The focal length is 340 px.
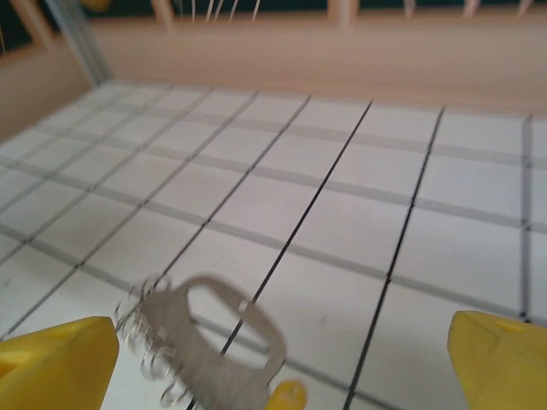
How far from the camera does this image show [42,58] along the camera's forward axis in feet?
2.327

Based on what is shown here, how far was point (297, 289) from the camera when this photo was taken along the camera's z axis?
0.973 ft

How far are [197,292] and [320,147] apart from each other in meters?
0.249

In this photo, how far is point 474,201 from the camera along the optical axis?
33.8 cm

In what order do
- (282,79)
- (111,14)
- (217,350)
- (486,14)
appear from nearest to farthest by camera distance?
(217,350)
(486,14)
(282,79)
(111,14)

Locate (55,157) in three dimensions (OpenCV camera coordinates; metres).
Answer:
(-0.356, -0.083, 0.546)

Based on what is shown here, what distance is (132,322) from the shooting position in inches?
11.72

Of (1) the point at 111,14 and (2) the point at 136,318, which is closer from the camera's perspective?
(2) the point at 136,318

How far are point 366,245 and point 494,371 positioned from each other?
248 mm

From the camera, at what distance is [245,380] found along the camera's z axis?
247 millimetres

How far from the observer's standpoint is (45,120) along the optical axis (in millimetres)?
665

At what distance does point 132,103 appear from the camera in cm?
65.4

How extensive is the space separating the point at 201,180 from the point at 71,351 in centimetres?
37.0

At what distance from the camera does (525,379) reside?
0.066 meters

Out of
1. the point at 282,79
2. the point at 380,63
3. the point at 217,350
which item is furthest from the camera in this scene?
the point at 282,79

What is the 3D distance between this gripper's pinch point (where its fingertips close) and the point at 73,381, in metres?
0.051

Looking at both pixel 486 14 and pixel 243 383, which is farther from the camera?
pixel 486 14

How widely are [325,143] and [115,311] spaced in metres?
0.315

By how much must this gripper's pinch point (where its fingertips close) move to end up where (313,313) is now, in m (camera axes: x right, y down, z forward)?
(0.031, 0.052, 0.185)

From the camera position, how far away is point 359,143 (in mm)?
441

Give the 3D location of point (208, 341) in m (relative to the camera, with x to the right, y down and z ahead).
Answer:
(-0.053, 0.108, 0.275)

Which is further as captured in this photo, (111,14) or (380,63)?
(111,14)

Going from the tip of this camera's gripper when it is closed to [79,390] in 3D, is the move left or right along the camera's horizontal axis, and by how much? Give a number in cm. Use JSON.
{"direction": "left", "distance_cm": 4.8}

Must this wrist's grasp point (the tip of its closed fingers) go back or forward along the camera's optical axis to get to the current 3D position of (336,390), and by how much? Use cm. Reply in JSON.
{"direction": "forward", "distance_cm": 14.0}

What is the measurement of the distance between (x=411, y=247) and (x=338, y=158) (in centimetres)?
15.8

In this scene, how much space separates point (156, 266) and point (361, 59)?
1.390ft

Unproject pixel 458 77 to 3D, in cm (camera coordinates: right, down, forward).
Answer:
(26.1, -18.5, 47.1)
